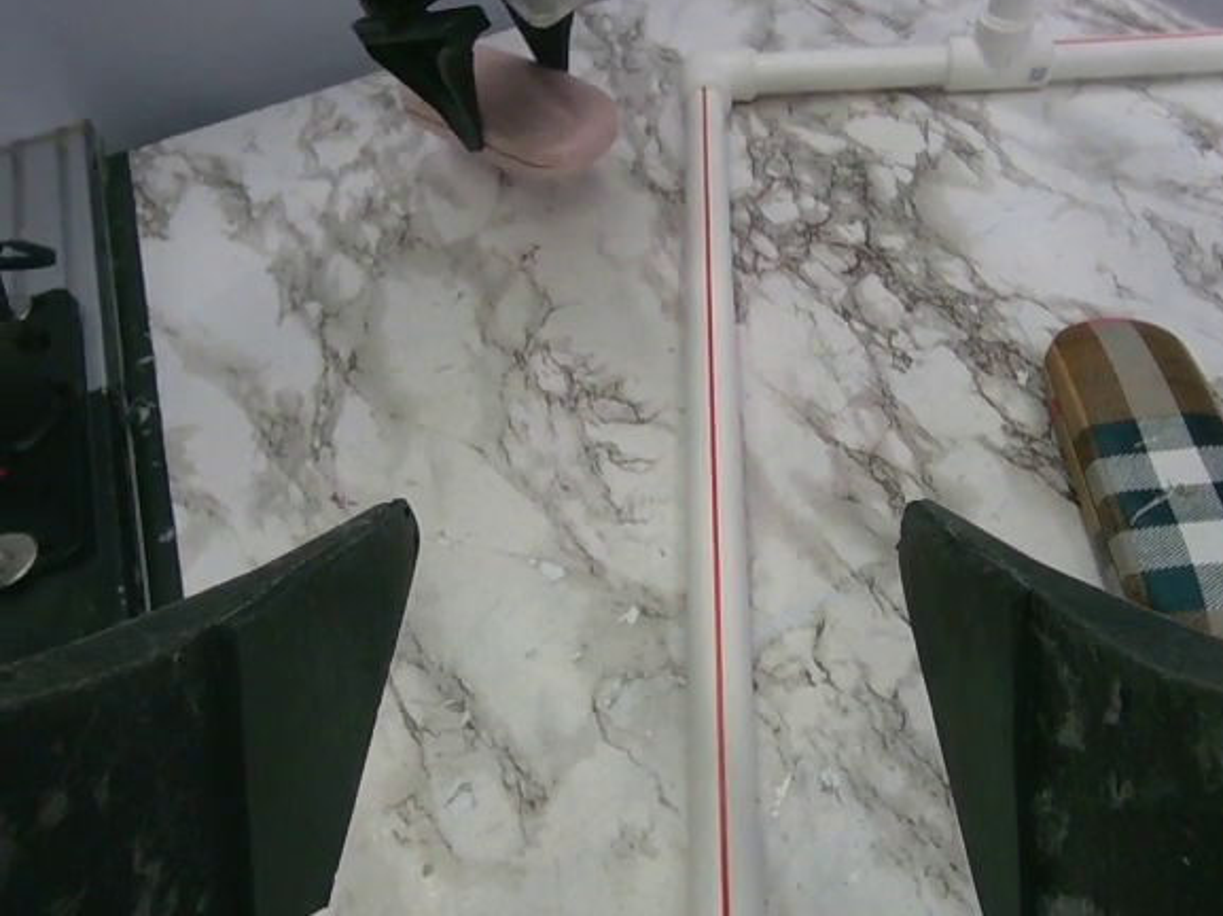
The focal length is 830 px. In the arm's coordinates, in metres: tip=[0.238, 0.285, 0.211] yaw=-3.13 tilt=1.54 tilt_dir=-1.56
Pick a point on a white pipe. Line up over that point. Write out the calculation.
White pipe: at (723, 851)
Where the gripper would land: (695, 784)
Offset right in the image: about 0.009 m
Offset up in the image: about -0.021 m
Image right, in the arm's axes = (cos(yaw), sin(yaw)) = (cos(-3.13), sin(-3.13)) = (-1.000, -0.012)
Image up, in the arm's axes = (-sin(yaw), cos(yaw)) = (0.012, -1.000)
Move = offset right * image right + offset up * image up = 0.009 * (-1.000, -0.012) + (-0.021) * (0.012, -1.000) = (-0.009, 0.021) m
New position = tip + move = (0.238, 0.285) + (-0.009, 0.021) = (0.229, 0.306) m
Length of the move = sqrt((-0.009)^2 + 0.021^2) = 0.023 m
Lined up already (within 0.02 m)? 0.023 >= 0.02, so no
